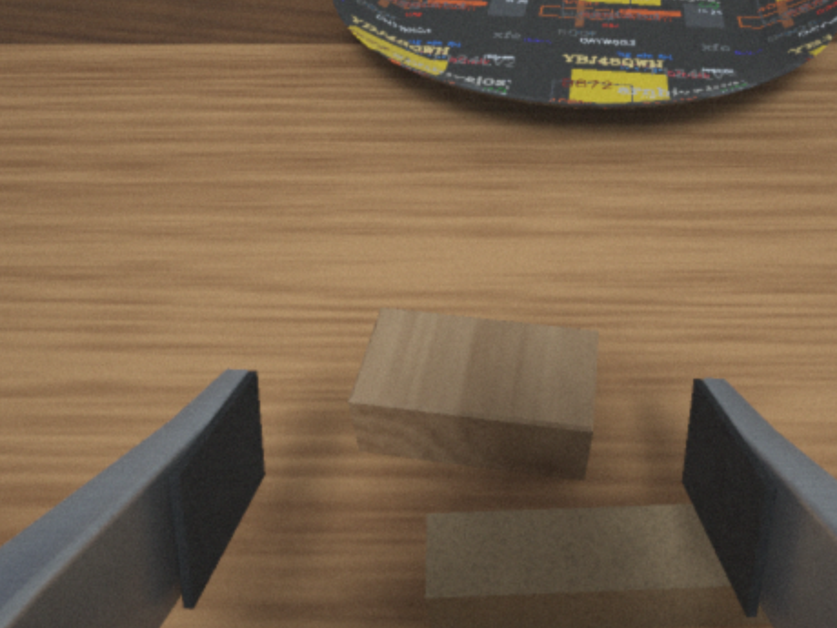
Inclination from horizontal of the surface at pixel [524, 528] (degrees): 0
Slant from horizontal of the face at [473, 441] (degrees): 90
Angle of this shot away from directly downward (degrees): 43
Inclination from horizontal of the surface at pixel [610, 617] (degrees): 90
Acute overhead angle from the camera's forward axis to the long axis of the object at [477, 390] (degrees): 73
